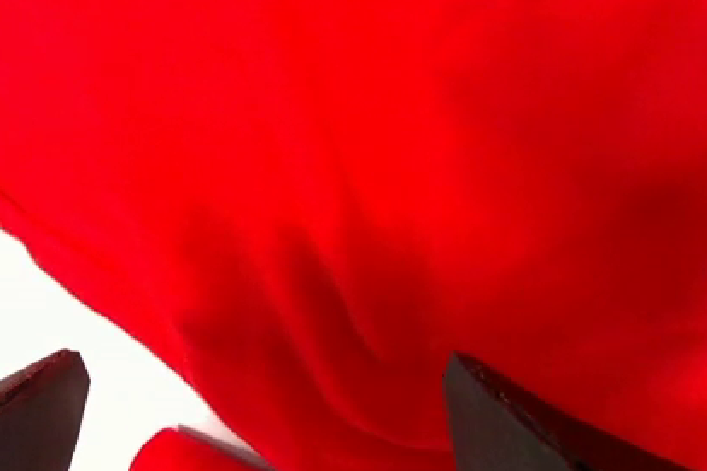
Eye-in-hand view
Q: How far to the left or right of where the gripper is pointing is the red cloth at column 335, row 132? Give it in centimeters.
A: Right by 1.6 centimeters.
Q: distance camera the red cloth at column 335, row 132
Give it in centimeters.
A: Approx. 15.2 centimeters.
